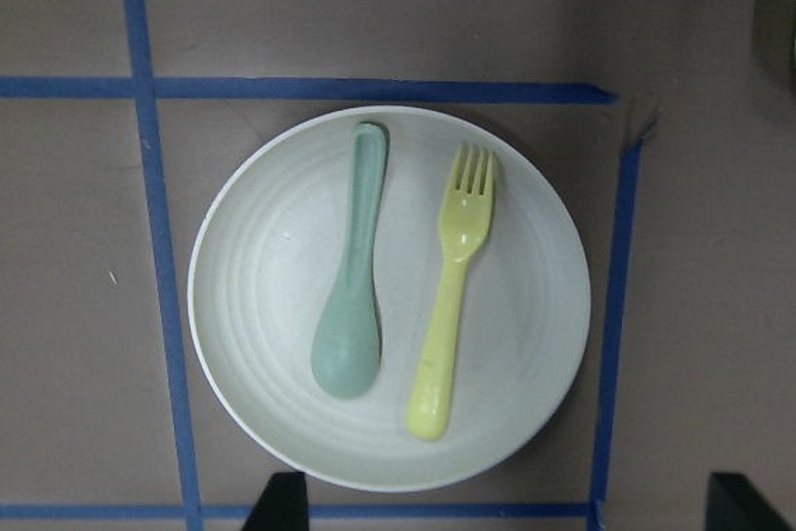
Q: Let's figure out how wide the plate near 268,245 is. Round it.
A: From the image, the width of the plate near 268,245 is estimated at 8 inches.
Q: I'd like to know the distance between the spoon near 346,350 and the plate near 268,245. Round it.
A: The actual distance between the spoon near 346,350 and the plate near 268,245 is close to 3 inches.
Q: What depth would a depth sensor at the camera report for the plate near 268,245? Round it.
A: The distance between the lens and the plate near 268,245 is 13 inches.
